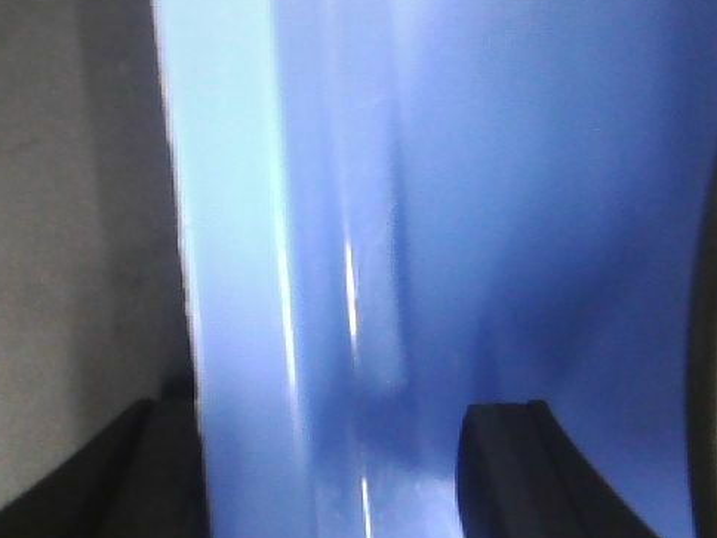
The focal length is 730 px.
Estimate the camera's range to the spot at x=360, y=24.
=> Approximately 12.4 centimetres.
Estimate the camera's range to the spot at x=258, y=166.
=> Approximately 9.9 centimetres.
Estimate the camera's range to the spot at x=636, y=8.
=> Approximately 12.7 centimetres.
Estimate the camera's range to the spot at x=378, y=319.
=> Approximately 13.1 centimetres.
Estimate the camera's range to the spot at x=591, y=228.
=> Approximately 13.2 centimetres.
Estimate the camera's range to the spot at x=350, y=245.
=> Approximately 12.9 centimetres.
